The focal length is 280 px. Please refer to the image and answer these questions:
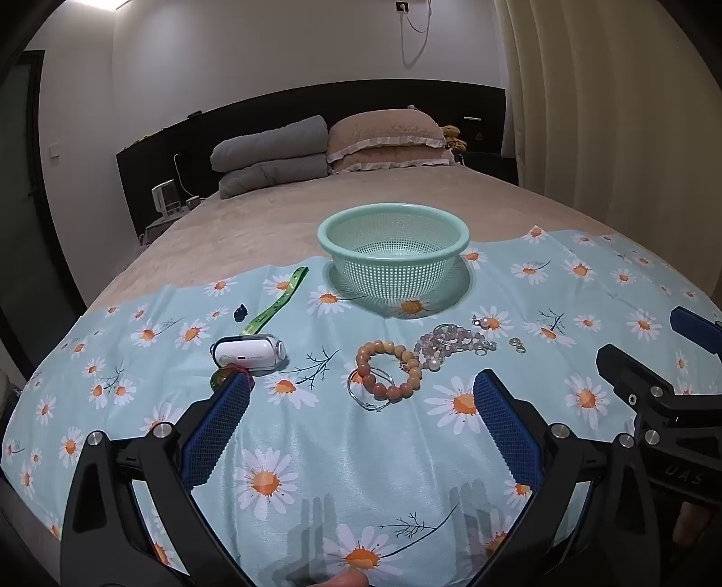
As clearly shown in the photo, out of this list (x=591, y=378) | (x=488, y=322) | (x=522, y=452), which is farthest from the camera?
(x=488, y=322)

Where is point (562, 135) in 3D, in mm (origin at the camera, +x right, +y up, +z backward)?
(1102, 867, -1029)

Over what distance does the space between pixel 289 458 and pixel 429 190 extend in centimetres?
86.5

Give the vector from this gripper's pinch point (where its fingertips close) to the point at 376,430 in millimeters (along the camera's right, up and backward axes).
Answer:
(13, -77, -78)

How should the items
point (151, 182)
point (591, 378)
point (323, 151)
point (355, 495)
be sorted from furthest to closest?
point (151, 182), point (323, 151), point (591, 378), point (355, 495)

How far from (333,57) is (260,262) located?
69.20 inches

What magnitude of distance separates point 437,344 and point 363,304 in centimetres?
11.1

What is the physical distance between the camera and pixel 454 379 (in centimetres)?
24.8

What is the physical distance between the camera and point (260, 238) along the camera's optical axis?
0.615 metres

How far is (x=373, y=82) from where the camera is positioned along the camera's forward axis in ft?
4.729

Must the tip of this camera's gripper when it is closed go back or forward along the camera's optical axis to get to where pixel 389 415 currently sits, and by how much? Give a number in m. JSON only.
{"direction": "forward", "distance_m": 0.090}

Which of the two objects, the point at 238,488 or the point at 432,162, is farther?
the point at 432,162

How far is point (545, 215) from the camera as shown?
1.990 feet

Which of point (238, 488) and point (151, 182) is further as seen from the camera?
point (151, 182)

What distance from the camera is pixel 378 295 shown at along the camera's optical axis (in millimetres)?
356

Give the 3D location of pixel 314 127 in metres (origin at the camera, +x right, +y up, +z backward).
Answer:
(-0.245, 0.882, -1.264)

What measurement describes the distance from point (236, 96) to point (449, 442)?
6.911 ft

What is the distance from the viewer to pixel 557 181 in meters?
1.207

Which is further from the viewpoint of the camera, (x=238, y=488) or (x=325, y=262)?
(x=325, y=262)

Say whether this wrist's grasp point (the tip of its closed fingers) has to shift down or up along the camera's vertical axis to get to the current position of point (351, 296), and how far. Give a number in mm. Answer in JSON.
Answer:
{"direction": "up", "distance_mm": 32}

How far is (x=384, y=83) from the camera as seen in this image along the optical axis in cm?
145.3

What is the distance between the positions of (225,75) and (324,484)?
219.7 centimetres

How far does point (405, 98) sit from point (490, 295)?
5.775 feet

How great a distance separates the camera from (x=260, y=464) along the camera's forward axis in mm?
188

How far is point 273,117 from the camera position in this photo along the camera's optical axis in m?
1.482

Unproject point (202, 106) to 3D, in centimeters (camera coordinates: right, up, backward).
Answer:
(-110.5, 131.7, -138.0)

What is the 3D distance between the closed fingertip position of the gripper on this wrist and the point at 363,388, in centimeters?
12.5
